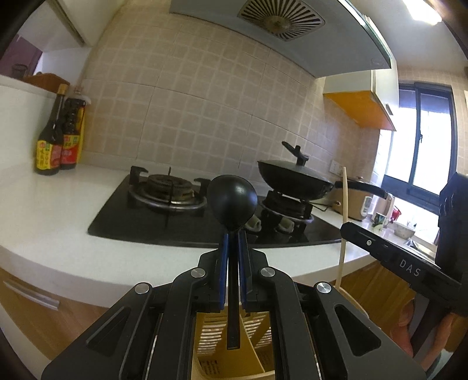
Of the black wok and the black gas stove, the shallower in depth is the black gas stove.
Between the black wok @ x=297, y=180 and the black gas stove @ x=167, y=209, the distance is 378 mm.
